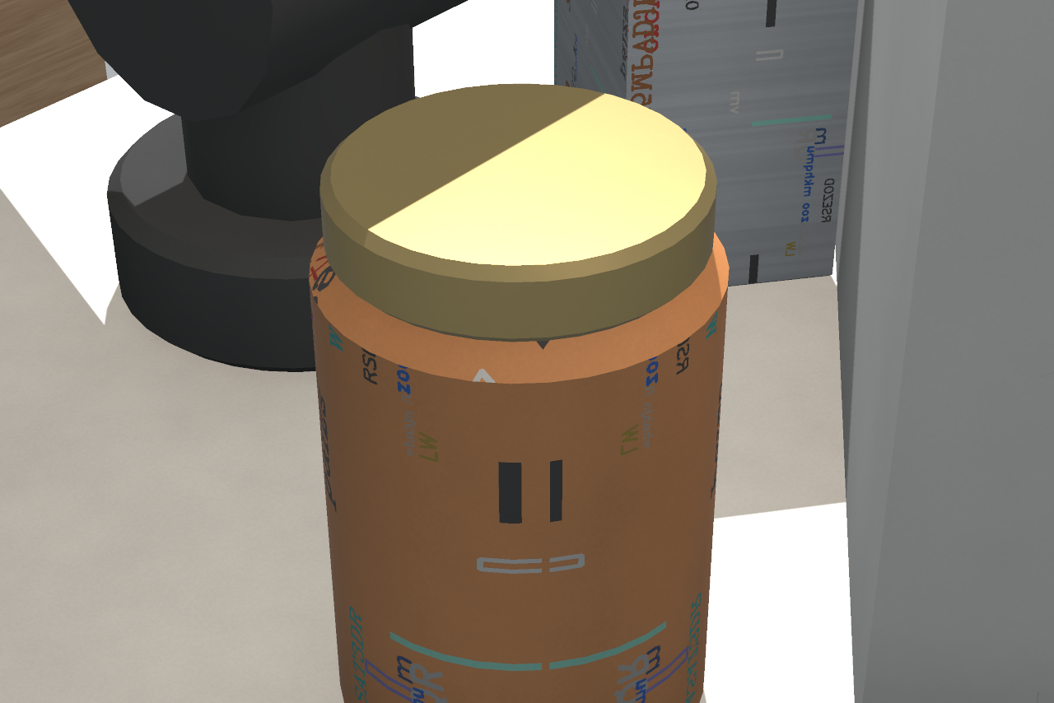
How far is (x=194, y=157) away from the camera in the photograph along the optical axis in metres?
0.526

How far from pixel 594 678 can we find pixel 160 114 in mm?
329

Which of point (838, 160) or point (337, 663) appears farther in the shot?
point (838, 160)

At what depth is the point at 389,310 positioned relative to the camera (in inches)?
13.35

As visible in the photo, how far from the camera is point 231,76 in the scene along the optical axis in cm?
47.5

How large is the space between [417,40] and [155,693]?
0.322 metres

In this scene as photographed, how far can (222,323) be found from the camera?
513mm

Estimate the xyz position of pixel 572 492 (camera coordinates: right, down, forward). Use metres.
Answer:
(0.008, 0.025, 0.349)

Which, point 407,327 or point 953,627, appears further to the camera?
point 953,627

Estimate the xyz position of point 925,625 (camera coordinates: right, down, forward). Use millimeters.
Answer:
(77, 53, 388)

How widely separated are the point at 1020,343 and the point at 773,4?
183 millimetres

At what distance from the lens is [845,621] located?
0.441m

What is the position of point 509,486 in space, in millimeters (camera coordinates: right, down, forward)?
(-3, 23, 347)

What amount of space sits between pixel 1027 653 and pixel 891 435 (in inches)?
2.19

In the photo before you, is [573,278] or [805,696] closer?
[573,278]

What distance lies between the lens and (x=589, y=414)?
34.0 cm

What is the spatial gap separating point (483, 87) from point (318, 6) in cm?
10.0

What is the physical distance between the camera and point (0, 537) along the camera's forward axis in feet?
1.532

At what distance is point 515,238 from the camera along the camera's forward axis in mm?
335

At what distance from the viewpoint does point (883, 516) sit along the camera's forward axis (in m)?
0.378

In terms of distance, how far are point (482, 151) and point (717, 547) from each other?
14.1cm

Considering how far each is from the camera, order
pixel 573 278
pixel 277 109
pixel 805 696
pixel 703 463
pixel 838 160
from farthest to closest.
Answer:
pixel 838 160 > pixel 277 109 > pixel 805 696 > pixel 703 463 > pixel 573 278

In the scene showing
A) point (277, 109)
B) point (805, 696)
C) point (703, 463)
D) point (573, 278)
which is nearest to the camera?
point (573, 278)
